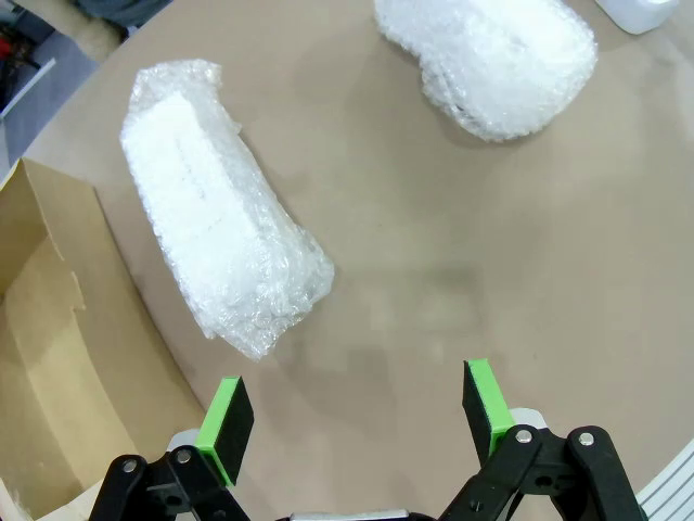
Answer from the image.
Prompt: Tell me the distance from the viewpoint to the spot at pixel column 413, row 413.
Response: ~23.7 centimeters

Prompt: Straight-line distance, the spot at pixel column 318, row 220 to the spot at pixel column 413, row 413?
Response: ~13.9 centimeters

Prompt: How far from the camera would you say the spot at pixel column 150, row 189 is?
Response: ~19.4 centimeters

Prompt: What is the depth value of the spot at pixel column 318, row 220?
Response: ~25.8 centimeters

Prompt: Estimate depth: the spot at pixel column 300, row 217.
Response: ~26.0 centimeters

